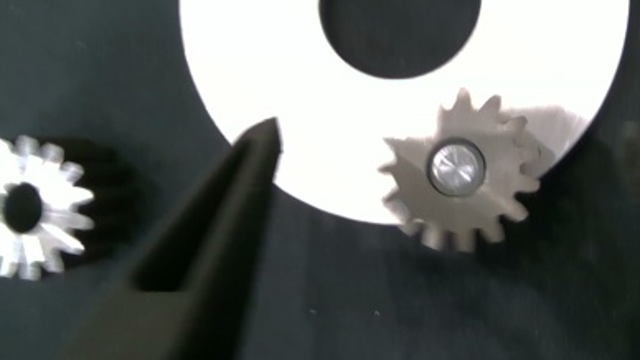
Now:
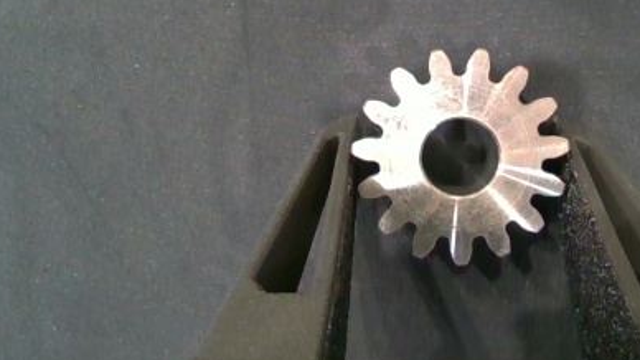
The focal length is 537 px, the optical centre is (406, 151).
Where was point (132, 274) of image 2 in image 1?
out of view
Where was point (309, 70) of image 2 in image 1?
out of view
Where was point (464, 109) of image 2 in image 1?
[20, 177]
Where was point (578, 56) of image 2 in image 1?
[130, 124]
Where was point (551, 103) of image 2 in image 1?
[79, 164]
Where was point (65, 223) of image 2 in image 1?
out of view
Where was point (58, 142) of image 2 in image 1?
out of view
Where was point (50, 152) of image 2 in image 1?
out of view
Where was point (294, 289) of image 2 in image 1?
on the gripper
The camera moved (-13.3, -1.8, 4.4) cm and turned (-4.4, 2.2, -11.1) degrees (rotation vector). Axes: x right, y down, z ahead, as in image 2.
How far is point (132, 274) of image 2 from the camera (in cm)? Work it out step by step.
Same point in image 1: out of view, so can't triangulate
Depth by eye ≈ 13.3 cm
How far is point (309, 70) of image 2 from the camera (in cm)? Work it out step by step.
Same point in image 1: out of view, so can't triangulate
Depth by eye ≈ 12.8 cm
